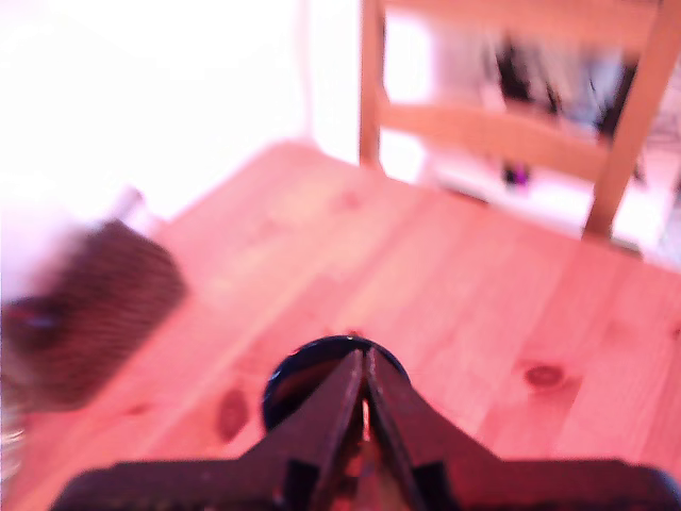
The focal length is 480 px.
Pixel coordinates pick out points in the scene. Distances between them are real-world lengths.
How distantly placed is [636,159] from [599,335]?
22.9 cm

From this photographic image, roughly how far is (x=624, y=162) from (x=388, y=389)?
0.513m

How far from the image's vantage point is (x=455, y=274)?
17.21 inches

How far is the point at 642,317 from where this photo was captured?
38.4 cm

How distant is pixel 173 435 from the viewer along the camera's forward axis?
0.351 meters

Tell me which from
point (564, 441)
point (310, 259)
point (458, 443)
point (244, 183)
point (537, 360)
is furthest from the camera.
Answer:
point (244, 183)

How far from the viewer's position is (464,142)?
61.7 cm

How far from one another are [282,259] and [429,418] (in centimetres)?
39.2

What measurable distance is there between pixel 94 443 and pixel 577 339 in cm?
37.0

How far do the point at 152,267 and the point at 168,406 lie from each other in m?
0.119

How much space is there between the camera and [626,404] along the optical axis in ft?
1.099

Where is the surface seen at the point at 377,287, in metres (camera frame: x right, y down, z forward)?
(0.034, 0.029, 0.435)

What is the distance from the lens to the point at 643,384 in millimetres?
343

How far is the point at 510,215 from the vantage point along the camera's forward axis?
1.600ft

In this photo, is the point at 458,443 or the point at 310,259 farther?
the point at 310,259

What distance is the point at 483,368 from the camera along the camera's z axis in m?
0.365

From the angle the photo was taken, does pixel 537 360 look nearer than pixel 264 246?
Yes

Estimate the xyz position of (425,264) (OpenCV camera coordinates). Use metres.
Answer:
(0.080, 0.008, 0.450)

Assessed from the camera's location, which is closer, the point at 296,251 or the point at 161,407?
the point at 161,407

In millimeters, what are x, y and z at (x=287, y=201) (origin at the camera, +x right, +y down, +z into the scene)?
(-57, -61, 543)

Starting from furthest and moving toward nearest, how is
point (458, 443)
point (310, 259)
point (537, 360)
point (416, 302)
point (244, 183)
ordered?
point (244, 183), point (310, 259), point (416, 302), point (537, 360), point (458, 443)

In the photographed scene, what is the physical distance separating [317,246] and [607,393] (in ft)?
0.901

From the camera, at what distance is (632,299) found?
1.304ft
